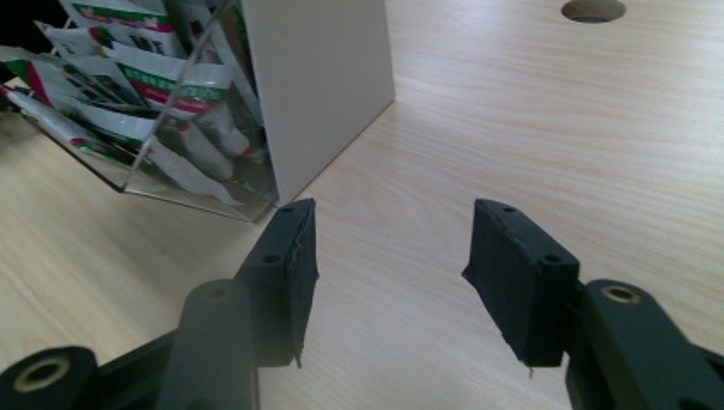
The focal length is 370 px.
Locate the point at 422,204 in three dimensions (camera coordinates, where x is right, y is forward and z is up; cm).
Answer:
(3.6, 21.9, 0.0)

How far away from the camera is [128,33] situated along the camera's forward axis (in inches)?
6.75

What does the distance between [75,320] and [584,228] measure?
0.283 meters

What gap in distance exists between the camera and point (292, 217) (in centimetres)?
9.3

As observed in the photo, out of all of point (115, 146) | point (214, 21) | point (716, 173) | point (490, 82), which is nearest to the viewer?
point (214, 21)

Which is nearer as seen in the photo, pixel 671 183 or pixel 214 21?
pixel 214 21

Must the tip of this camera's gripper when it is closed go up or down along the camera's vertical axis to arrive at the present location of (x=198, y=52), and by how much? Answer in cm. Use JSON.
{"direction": "up", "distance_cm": 7.2}

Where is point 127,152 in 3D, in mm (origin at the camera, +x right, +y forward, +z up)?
(-112, 177, 25)

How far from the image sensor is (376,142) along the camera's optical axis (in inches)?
10.20

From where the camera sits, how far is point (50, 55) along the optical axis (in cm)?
20.0

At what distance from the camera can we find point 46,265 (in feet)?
0.783

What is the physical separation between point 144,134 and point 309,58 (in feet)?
0.299

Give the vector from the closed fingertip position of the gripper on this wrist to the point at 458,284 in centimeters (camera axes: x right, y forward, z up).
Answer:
(3.9, 7.2, -3.3)

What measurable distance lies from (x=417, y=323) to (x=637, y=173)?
0.495ft

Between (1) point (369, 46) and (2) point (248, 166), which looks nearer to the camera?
(2) point (248, 166)

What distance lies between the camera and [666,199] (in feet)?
0.633

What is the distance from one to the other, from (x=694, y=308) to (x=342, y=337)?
15.5 cm

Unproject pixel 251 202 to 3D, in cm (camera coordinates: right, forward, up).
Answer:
(-6.6, 22.5, 0.1)

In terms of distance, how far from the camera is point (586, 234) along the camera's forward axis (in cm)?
18.9

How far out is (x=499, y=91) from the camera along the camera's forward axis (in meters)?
0.271

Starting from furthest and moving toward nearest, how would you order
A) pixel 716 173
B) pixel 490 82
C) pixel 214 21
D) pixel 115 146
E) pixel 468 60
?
pixel 468 60 → pixel 490 82 → pixel 716 173 → pixel 115 146 → pixel 214 21

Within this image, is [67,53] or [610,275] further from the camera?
[67,53]

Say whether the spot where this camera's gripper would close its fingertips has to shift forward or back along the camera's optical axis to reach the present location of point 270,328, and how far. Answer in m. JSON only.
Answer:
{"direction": "back", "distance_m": 0.038}

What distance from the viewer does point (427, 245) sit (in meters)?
0.201

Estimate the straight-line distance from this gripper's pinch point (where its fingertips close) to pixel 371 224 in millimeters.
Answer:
104

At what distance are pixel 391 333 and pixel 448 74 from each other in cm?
21.1

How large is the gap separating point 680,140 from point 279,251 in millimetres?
250
